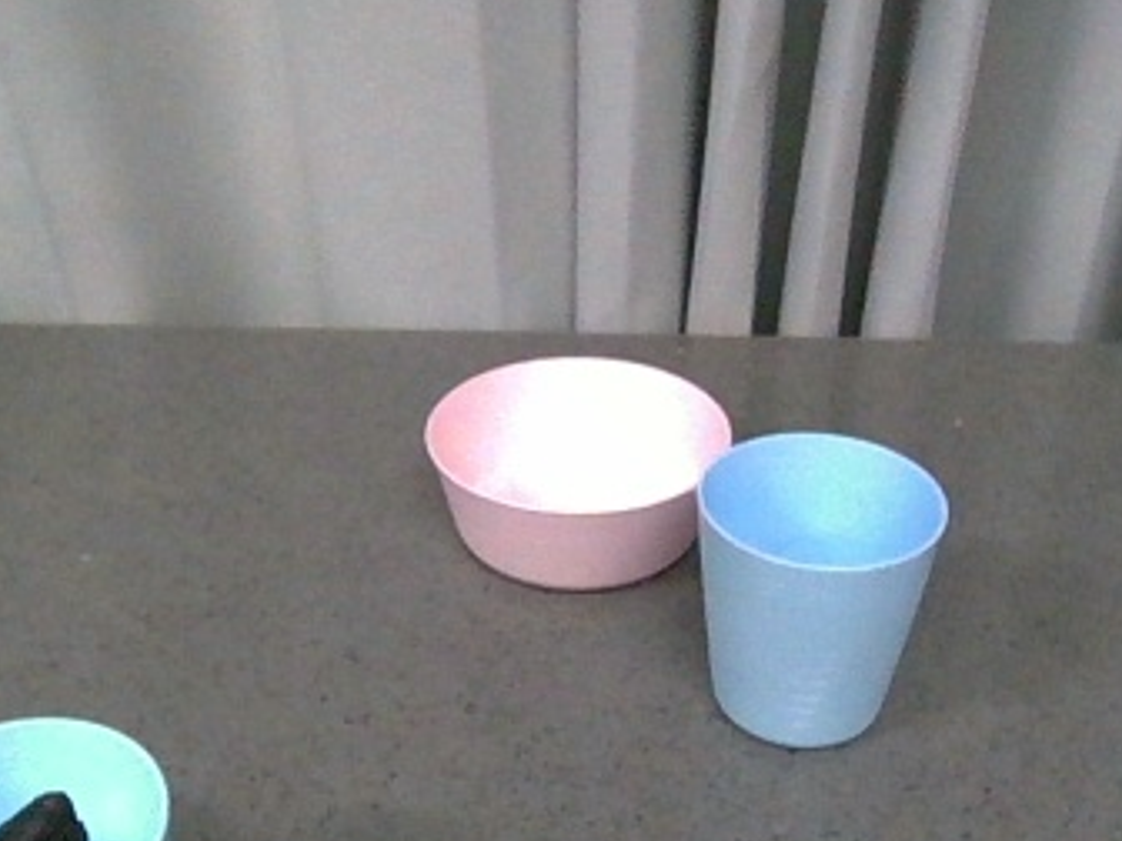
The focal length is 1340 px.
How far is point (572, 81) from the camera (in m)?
0.635
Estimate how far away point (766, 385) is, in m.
0.661
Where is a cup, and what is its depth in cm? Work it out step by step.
Position in the image: (823, 525)
Opposite edges: (823, 435), (823, 745)
Size in pixels = 745 − 435 = 310 px
Physical size ≈ 10.3 cm
Depth = focal length × physical size ÷ size in pixels = 1340 × 10.3 ÷ 310 = 44.5 cm
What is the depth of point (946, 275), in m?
0.686
